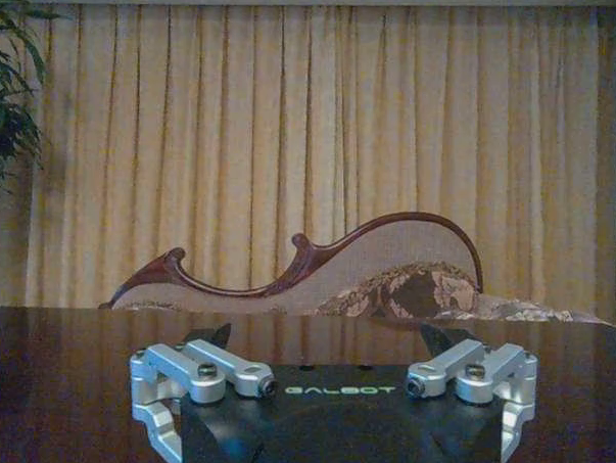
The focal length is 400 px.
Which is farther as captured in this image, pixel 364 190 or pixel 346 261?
pixel 364 190

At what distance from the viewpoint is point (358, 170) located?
92.97 inches

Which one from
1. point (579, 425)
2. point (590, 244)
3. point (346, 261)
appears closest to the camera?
point (579, 425)

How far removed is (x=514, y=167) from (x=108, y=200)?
241.3 centimetres

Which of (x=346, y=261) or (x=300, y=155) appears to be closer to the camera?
(x=346, y=261)

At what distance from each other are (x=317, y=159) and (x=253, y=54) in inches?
29.32

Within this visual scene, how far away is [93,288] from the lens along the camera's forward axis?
2382 mm

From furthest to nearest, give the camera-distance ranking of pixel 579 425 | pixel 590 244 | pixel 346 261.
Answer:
pixel 590 244 > pixel 346 261 > pixel 579 425

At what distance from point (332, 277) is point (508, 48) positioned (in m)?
1.80

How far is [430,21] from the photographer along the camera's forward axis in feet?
7.88

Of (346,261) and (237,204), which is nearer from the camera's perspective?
(346,261)

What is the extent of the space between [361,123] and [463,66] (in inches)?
27.38

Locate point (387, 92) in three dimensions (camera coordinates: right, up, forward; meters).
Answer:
(0.474, 0.827, 2.386)

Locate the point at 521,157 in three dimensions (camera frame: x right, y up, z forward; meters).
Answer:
(1.252, 0.432, 2.341)

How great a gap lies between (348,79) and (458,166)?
82.4 centimetres

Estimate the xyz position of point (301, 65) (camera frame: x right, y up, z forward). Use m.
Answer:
(-0.036, 0.975, 2.363)

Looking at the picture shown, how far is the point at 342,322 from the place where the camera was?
568 mm

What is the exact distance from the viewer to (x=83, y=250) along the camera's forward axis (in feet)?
7.81

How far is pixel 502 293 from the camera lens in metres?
2.31

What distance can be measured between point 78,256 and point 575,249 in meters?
2.94

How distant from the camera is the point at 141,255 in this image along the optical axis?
2.38m

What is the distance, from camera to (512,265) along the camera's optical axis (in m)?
2.32

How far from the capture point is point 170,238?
236.6 centimetres
